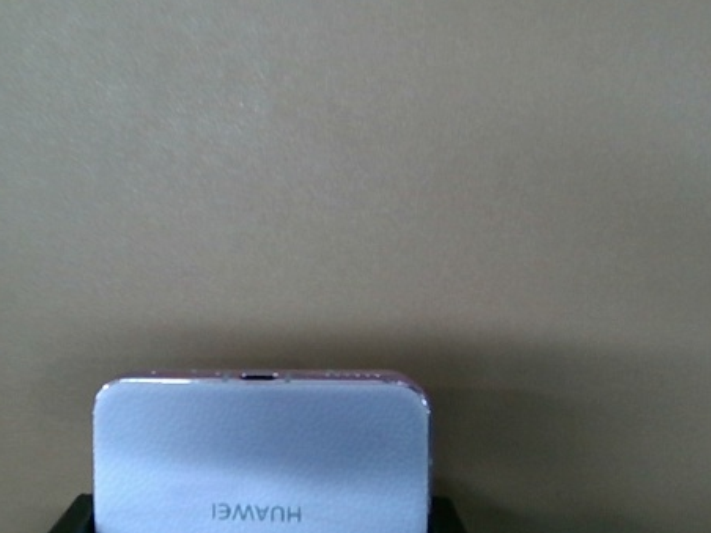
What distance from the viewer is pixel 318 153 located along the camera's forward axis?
169 mm

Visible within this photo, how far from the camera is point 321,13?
0.17 m

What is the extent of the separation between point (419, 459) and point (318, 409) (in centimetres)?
2.4

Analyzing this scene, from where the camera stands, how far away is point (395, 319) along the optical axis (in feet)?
0.57

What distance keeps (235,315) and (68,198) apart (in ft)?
0.19

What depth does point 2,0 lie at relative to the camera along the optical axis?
0.16 metres

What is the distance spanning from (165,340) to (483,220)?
0.313 feet

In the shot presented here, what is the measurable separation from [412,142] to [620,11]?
0.07 meters

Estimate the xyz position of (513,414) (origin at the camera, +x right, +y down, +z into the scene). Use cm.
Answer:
(4.5, 4.2, 17.8)

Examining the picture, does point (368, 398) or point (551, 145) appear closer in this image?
point (368, 398)

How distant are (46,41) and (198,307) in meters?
0.08

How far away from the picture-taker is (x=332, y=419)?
0.432 feet

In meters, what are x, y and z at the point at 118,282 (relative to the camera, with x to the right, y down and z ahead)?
(-0.067, 0.004, 0.167)

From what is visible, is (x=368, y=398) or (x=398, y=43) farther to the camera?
(x=398, y=43)

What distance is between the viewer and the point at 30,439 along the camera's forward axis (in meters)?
0.17

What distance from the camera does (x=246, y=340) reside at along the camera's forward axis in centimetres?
17.0

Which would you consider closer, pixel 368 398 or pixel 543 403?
pixel 368 398

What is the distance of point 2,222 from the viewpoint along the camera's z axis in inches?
6.42

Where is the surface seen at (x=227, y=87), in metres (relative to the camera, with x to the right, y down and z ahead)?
(-0.035, -0.049, 0.166)

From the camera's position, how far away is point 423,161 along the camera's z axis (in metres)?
0.17

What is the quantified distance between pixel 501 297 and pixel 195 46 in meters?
0.11
